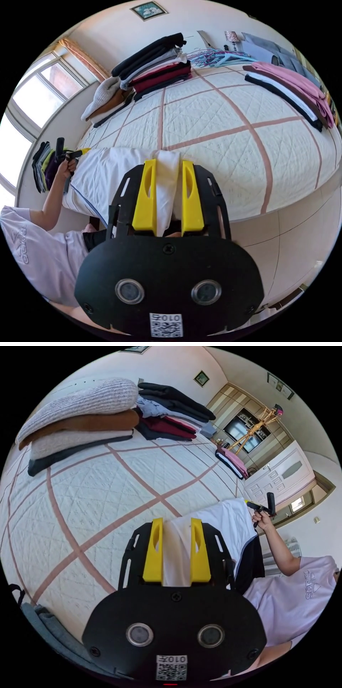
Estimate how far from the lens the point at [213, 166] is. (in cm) 13.7 cm
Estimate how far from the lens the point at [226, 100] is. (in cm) 16.8 cm
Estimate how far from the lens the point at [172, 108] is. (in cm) 22.5 cm
